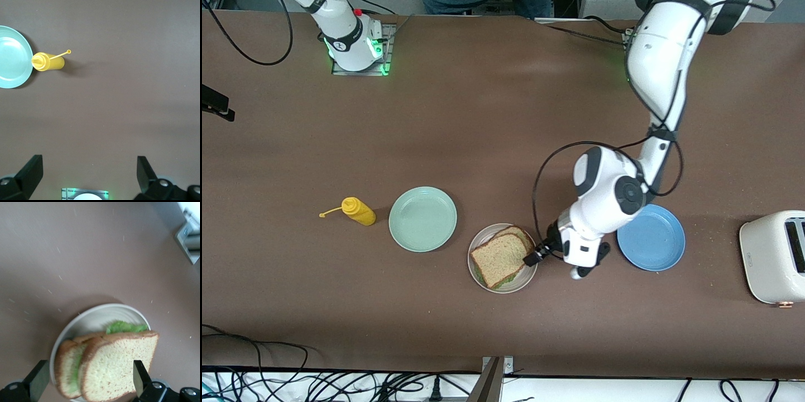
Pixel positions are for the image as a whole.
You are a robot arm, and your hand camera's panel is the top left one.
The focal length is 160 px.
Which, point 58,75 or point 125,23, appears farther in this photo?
point 58,75

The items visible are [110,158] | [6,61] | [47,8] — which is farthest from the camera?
[110,158]

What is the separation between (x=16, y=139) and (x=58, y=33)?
428 mm

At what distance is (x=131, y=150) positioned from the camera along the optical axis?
61.5cm

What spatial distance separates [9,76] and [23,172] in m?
0.527

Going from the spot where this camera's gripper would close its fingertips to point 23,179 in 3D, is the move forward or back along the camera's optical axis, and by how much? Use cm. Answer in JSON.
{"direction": "back", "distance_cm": 4.9}

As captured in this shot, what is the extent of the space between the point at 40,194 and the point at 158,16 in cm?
81.3

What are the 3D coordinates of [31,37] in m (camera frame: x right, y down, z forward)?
(-0.226, -0.205, 0.532)

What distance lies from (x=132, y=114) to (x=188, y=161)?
0.292m

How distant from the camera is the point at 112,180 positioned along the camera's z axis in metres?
0.650

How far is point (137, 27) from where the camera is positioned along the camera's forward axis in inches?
20.11

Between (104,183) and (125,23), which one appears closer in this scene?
(125,23)

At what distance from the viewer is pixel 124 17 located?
1.658 ft

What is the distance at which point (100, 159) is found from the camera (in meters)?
0.630

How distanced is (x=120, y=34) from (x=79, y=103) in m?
0.267

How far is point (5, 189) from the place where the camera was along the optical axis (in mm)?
99

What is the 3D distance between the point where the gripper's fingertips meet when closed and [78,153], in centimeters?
49.3

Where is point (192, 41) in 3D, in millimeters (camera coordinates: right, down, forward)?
(299, -189, 513)

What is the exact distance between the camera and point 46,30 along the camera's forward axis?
52.4 centimetres

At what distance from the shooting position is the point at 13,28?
0.528m

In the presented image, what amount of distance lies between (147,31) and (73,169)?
1.904 feet

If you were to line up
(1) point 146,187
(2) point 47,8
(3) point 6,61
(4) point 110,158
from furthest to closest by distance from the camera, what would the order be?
(4) point 110,158
(3) point 6,61
(2) point 47,8
(1) point 146,187

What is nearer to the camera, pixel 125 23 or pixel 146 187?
pixel 146 187

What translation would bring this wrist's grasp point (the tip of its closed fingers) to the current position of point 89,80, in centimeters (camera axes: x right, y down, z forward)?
(-2.6, -12.8, 39.2)

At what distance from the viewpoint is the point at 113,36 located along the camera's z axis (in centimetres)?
52.0

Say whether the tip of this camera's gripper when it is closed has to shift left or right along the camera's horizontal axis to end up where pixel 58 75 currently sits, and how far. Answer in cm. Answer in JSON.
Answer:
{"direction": "left", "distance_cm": 13.2}

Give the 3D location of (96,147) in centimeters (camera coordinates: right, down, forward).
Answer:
(-1.5, 18.2, 61.8)
